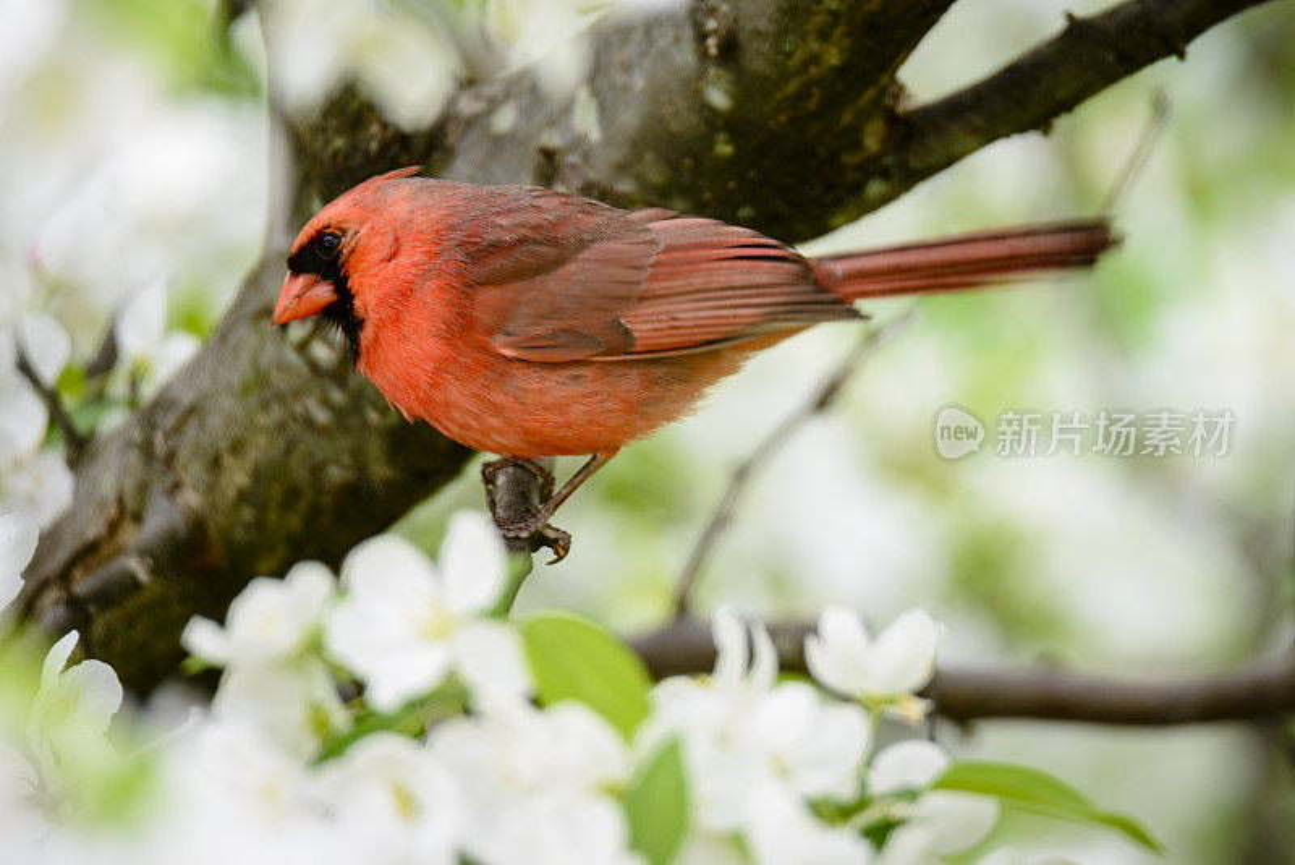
distance camera the thin twig at (768, 452)
A) 619 millimeters B) 1172 millimeters
A
In terms of depth, which comes first from the camera: the northern cardinal or the spot at (319, 718)?
A) the spot at (319, 718) B) the northern cardinal
A
Pick the farther one: the spot at (437, 650) or the spot at (669, 70).
A) the spot at (669, 70) B) the spot at (437, 650)
A
Estimate depth: the spot at (300, 294).
A) 481 millimeters B) 1888 millimeters C) 953 millimeters
A
Tell me the distance between the northern cardinal at (591, 305) and the thin twig at (768, 452).
A) 61 millimeters B) 40 millimeters C) 93 millimeters D) 140 millimeters
D
